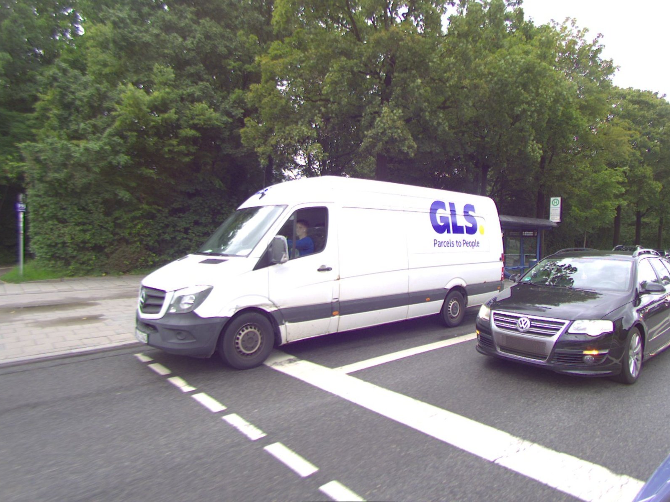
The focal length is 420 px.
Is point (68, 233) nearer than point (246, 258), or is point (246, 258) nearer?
point (246, 258)

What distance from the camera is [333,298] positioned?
5973 mm

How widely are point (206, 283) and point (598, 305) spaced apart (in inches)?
174

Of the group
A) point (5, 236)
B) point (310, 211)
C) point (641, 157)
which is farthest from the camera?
point (641, 157)

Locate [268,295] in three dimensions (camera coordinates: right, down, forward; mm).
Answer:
(-840, 546, 5331)

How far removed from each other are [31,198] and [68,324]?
8.30 m

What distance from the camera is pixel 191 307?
4995 millimetres

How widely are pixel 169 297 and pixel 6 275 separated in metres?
11.2

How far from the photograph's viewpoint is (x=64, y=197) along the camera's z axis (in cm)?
1337

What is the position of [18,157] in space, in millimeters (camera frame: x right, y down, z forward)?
(-10133, -2893, 13730)

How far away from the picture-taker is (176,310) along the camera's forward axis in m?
4.99

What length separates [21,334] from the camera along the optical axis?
22.1 ft

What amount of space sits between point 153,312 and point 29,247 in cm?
1169

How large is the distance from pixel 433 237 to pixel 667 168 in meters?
33.3

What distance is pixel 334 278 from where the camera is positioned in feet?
19.5

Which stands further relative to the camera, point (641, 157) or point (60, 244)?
point (641, 157)

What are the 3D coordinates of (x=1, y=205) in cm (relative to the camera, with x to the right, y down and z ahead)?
(-1496, -199, 1929)

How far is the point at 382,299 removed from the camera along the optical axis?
6546mm

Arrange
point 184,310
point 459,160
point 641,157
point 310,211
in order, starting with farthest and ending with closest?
point 641,157 → point 459,160 → point 310,211 → point 184,310

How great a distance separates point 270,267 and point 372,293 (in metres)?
1.80

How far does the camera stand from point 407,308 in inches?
274

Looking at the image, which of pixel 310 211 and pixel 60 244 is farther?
pixel 60 244

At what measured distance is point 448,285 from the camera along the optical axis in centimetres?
767
